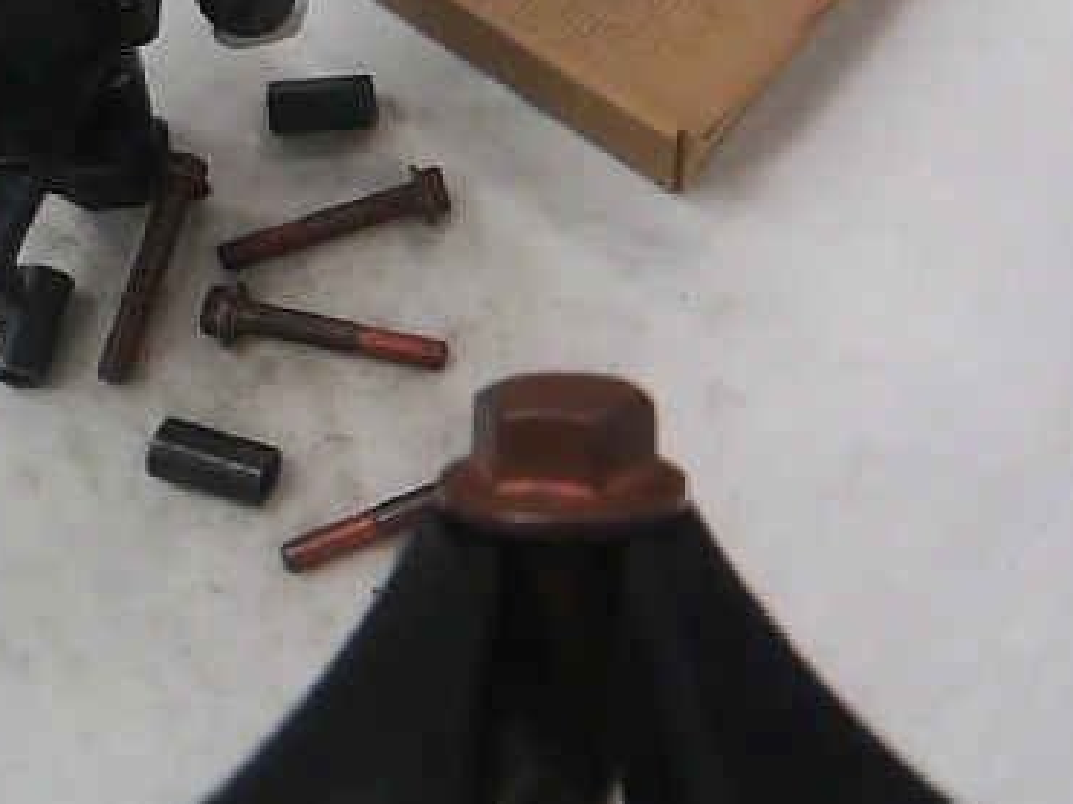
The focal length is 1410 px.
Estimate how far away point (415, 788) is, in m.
0.074
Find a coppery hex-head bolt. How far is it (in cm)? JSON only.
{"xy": [235, 313], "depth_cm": 43.3}
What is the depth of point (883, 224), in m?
0.456
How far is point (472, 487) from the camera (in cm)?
11.2
